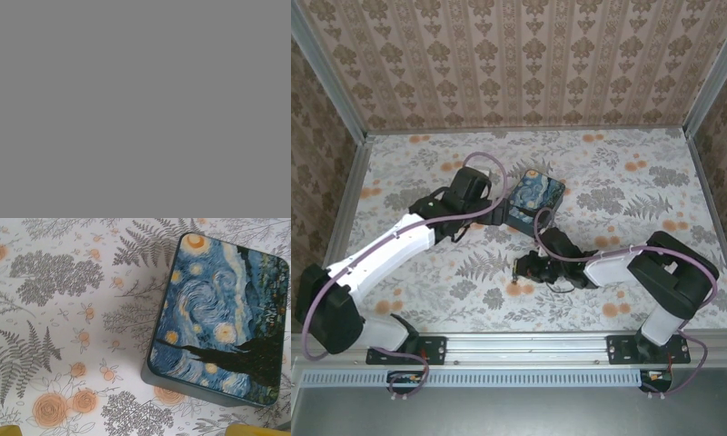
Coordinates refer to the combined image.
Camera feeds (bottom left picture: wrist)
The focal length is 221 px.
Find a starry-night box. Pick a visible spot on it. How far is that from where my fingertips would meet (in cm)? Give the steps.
Where the fingertips would meet: pixel (131, 433), depth: about 9.4 cm
Starry-night box: pixel (224, 313), depth: about 22.3 cm
Forward = object depth - fingertip depth = 22.3 - 9.4 = 12.9 cm
Right of the fingertips: about 9.7 cm
Down from the fingertips: about -7.5 cm
Straight-line distance = sqrt(forward^2 + right^2 + down^2) = sqrt(12.9^2 + 9.7^2 + (-7.5)^2) = 17.8 cm
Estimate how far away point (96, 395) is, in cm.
26.7
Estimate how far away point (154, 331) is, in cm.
21.4
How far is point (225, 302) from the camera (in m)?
0.226
